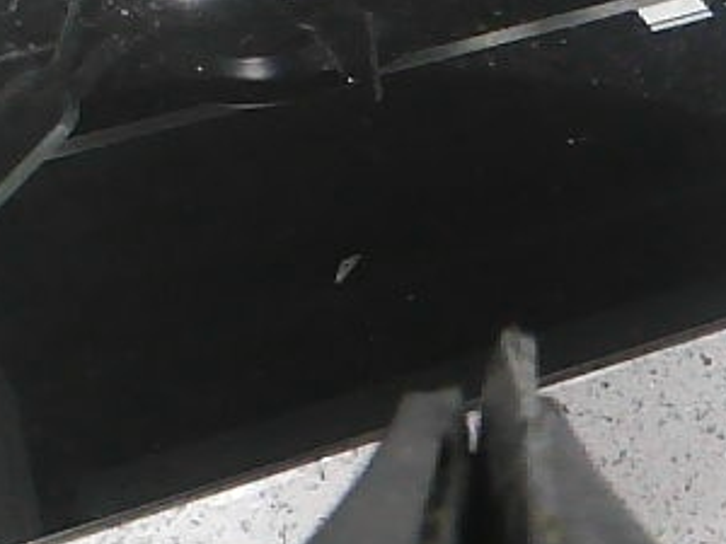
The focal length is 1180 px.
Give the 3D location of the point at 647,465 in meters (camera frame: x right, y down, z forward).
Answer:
(0.070, 0.048, 0.290)

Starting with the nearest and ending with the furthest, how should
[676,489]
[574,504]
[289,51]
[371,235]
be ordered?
[574,504] → [676,489] → [371,235] → [289,51]

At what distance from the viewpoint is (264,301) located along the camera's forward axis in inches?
12.27

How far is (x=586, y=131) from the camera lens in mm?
334

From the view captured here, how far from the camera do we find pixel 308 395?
29.8 cm

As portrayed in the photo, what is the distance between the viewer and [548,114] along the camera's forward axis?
0.337 m

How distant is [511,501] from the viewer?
104 millimetres

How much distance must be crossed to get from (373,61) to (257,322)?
9.1 cm

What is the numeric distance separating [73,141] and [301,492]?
0.394 feet

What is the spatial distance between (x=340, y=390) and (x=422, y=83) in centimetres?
9.9

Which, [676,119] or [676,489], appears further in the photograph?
[676,119]

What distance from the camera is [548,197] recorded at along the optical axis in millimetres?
323

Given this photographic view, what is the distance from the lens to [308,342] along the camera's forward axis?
30.5 centimetres

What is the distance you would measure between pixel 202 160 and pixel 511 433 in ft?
0.766

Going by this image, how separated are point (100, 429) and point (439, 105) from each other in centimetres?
12.8

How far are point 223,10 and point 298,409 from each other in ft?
0.435

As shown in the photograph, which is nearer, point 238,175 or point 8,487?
point 8,487

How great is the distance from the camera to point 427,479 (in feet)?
0.343

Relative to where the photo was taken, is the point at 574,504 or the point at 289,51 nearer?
the point at 574,504

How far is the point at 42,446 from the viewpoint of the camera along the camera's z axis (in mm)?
296

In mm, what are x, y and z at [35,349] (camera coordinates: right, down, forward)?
(-81, 19, 308)

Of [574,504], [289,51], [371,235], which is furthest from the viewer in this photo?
[289,51]

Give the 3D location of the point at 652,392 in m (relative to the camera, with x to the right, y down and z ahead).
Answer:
(0.074, 0.031, 0.299)
